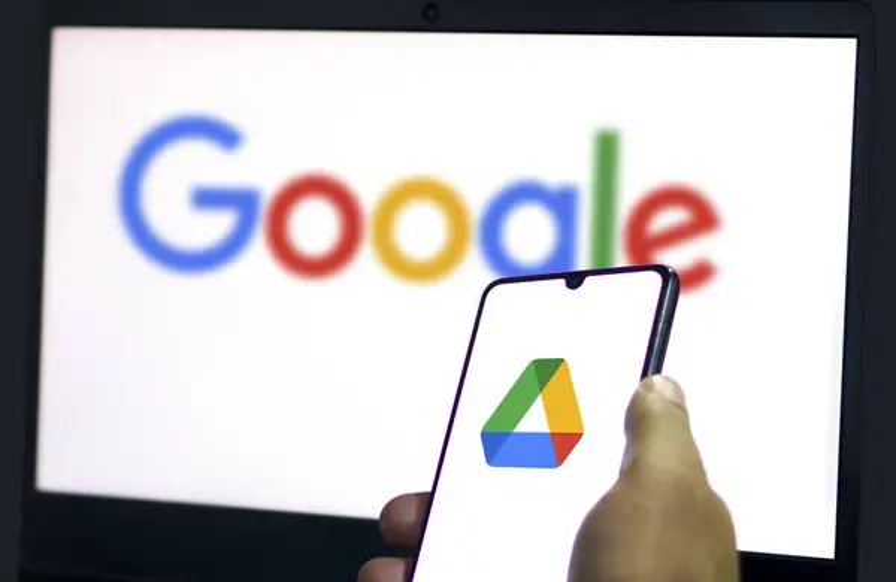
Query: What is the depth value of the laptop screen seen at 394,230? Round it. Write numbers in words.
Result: Sixty-two centimetres.
